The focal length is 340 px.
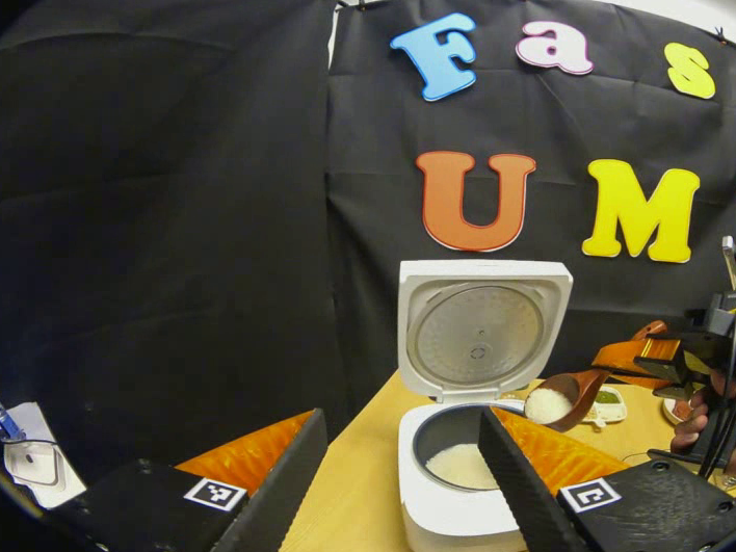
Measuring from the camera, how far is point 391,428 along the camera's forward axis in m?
0.592

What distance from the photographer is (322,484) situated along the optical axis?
437 millimetres

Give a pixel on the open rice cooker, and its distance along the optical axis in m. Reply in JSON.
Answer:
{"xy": [460, 474], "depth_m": 0.398}

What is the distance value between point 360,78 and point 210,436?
123.8cm

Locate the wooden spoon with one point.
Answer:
(575, 392)

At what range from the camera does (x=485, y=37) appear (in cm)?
71.8

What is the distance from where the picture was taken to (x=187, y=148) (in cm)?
60.8

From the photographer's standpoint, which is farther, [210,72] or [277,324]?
[277,324]

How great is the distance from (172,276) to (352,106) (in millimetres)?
751

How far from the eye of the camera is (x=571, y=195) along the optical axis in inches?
29.26

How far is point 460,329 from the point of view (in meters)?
0.438

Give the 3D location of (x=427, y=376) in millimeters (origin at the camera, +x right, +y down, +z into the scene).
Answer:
(88, 176, 482)

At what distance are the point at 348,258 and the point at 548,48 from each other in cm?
97.7

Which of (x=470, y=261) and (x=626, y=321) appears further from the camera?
(x=626, y=321)

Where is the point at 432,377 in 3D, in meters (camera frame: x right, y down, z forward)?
(0.096, 0.179, 0.483)

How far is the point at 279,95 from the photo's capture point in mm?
760

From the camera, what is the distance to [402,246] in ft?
3.145

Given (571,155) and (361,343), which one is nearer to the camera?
(571,155)

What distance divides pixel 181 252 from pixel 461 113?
2.731ft
